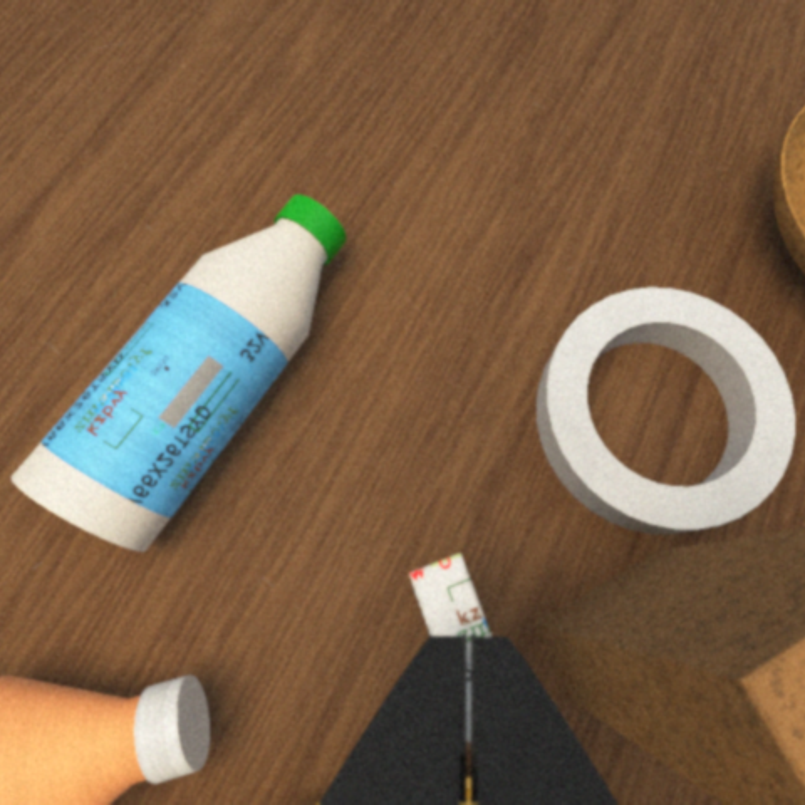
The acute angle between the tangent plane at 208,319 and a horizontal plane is 9°.
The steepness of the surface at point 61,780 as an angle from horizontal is 27°.
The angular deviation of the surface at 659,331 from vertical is 0°.
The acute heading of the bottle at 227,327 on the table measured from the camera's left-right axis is 58°.
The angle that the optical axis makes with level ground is 72°.
